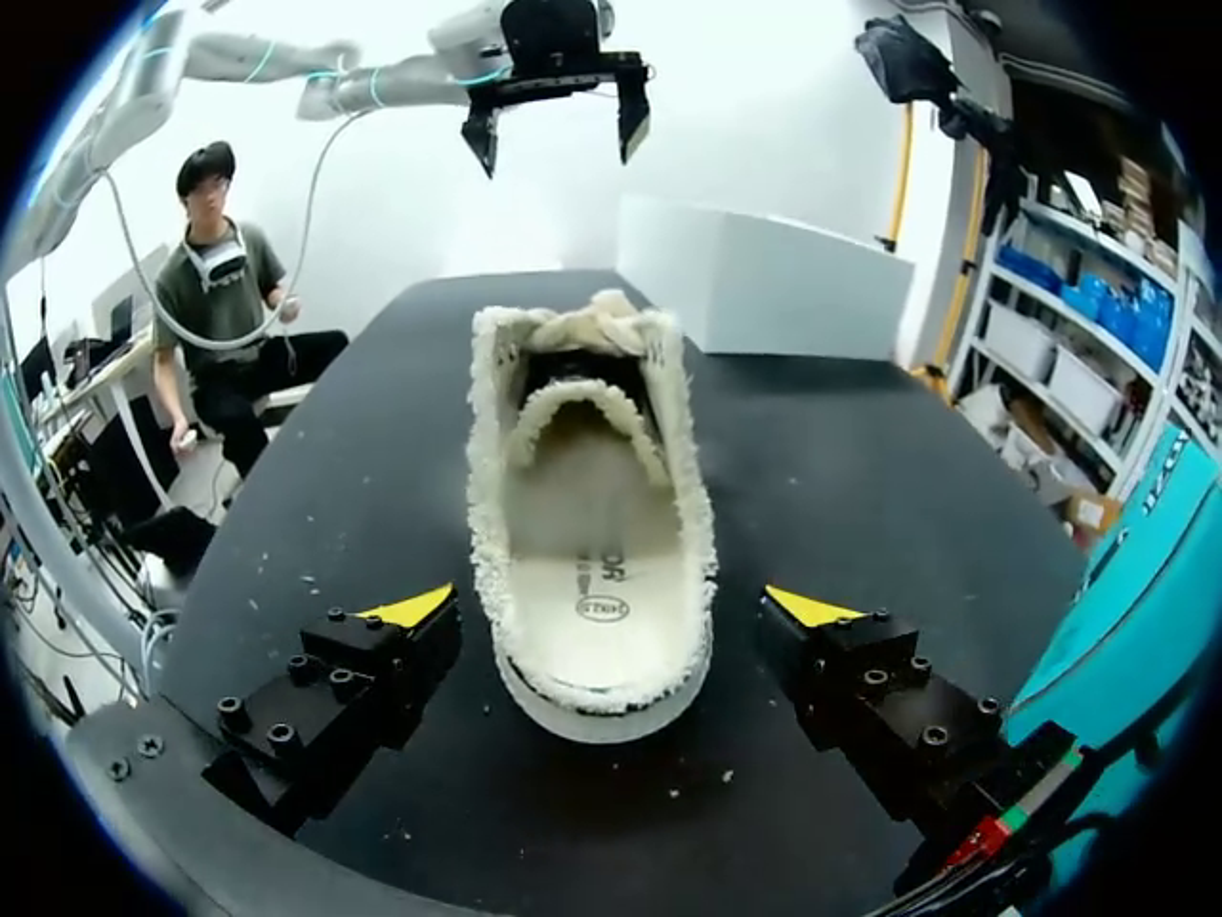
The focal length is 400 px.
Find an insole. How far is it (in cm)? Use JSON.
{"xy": [596, 572], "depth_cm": 14.1}
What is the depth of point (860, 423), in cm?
29.6
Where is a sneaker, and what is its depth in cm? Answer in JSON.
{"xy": [587, 514], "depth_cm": 16.1}
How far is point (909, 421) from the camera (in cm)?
31.1
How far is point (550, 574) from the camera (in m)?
0.138
